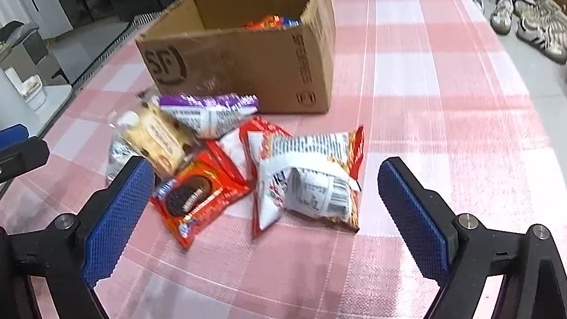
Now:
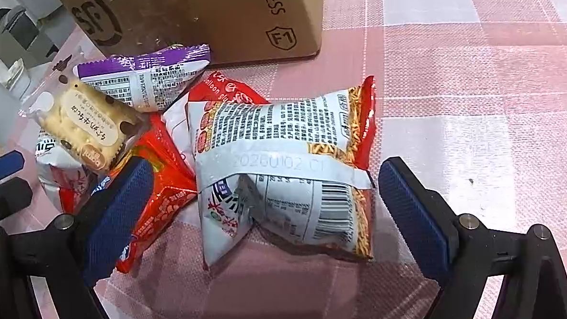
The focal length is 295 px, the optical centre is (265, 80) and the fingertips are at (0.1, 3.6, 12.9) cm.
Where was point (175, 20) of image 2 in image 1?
[233, 77]
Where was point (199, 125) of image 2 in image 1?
[260, 145]
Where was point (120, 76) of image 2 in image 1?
[193, 109]
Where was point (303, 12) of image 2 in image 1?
[323, 84]
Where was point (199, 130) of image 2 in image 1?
[261, 147]
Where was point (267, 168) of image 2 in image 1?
[306, 166]
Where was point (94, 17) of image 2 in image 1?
[165, 62]
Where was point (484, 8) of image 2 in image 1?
[445, 86]
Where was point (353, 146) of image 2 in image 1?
[349, 164]
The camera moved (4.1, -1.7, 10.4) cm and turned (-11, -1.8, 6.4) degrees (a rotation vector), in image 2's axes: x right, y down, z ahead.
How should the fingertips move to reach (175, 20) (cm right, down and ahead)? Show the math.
Same point in image 1: (233, 77)
Lens distortion: too large to triangulate
Depth by eye ≈ 21.3 cm
Right of the camera ≈ -6.8 cm
Down from the camera ≈ -4.5 cm
From the fingertips = (right, down, depth) - fingertips = (-6.8, -4.5, 21.3) - (0.1, 3.6, 12.9) = (-6.9, -8.1, 8.4) cm
Between the fingers? no
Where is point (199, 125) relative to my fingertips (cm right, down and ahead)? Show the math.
Same point in image 1: (260, 145)
Lens distortion: small
Corrected for the turn = (260, 145) rotated by (11, 1.8, -6.4) degrees = (273, 87)
Parallax in x = 273 - 199 = 74 px
Pixels from centre = 273 - 265 = 8 px
Depth = (focal length × move right - pixels from centre × move ahead) / parallax = (295 × 4.1 - 8 × 10.4) / 74 = (1209.5 - 83.2) / 74 = 1126.3 / 74 = 15.2 cm
Right of the camera ≈ -3.6 cm
Down from the camera ≈ 2.4 cm
From the fingertips = (right, down, depth) - fingertips = (-3.6, 2.4, 15.2) - (0.1, 3.6, 12.9) = (-3.7, -1.2, 2.3) cm
Between the fingers? no
